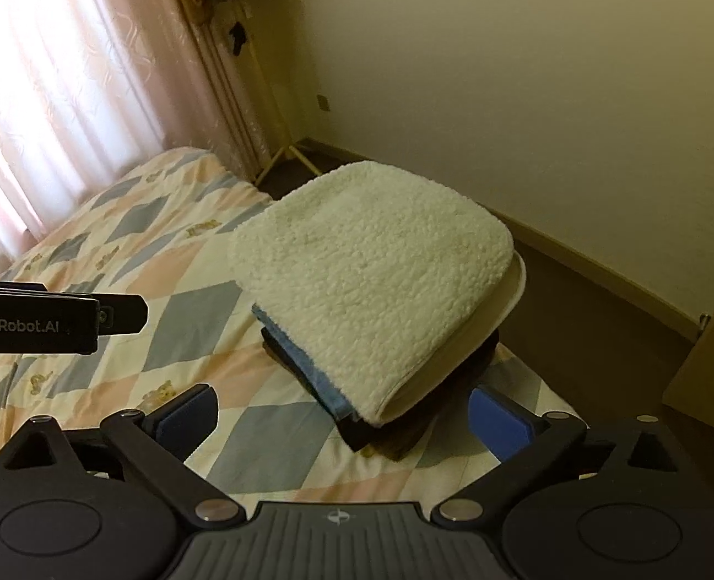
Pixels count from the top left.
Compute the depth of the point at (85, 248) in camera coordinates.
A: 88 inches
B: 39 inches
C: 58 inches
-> B
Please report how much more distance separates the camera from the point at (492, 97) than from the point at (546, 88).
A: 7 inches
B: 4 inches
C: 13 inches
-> A
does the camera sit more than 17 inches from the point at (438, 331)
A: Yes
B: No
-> B
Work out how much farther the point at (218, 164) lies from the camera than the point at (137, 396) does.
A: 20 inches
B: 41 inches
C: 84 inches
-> A
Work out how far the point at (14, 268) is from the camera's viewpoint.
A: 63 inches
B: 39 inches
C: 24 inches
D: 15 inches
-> B
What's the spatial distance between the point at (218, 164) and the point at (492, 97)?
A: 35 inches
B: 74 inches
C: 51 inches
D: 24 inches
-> A
